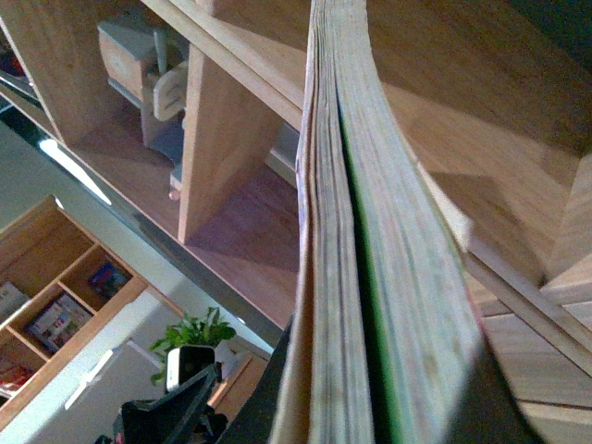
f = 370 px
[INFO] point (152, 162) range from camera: 79.9 cm
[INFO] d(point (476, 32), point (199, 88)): 28.2 cm
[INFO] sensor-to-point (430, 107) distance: 30.6 cm
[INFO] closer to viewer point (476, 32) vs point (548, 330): point (548, 330)
